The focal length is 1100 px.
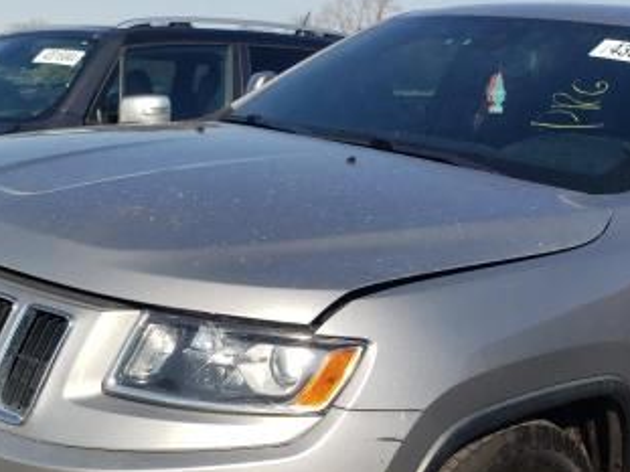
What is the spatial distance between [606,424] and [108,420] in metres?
1.37

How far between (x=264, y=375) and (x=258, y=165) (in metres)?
0.90

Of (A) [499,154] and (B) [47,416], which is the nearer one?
(B) [47,416]

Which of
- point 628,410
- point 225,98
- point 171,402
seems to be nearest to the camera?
point 171,402

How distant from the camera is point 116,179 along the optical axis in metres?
2.67

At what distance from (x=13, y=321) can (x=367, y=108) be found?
1.66 m

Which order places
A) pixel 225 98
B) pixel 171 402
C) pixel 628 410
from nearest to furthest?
pixel 171 402 < pixel 628 410 < pixel 225 98

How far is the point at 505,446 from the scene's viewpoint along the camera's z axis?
241 centimetres

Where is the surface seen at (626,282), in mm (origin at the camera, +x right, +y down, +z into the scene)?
(769, 113, 2669)

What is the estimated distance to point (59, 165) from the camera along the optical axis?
2.82 meters

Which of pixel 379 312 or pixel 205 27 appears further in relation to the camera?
pixel 205 27

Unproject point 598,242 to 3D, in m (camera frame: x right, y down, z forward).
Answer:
(0.70, 0.01, 2.67)

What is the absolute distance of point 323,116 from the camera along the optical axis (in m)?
3.65

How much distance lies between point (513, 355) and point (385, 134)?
4.00 feet

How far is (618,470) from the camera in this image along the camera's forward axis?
9.40 feet

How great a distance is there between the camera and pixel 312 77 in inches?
157

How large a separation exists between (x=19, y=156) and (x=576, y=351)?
1.52 m

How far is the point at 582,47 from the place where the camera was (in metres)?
3.50

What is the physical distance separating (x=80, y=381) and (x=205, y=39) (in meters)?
4.86

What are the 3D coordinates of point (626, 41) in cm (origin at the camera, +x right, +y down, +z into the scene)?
(98, -61, 347)

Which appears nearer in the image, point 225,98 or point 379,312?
point 379,312

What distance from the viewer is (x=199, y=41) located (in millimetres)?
6737

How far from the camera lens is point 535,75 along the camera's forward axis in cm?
345
